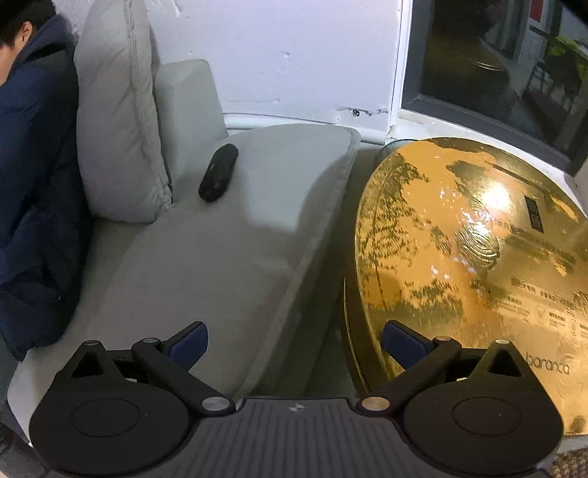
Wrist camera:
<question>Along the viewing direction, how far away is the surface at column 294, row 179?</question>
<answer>13.8 inches</answer>
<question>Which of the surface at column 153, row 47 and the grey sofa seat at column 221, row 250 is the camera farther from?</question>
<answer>The surface at column 153, row 47</answer>
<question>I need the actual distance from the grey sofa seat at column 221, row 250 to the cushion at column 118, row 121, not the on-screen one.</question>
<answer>10.8 inches</answer>
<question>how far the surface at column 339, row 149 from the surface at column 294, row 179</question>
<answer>3.7 inches</answer>
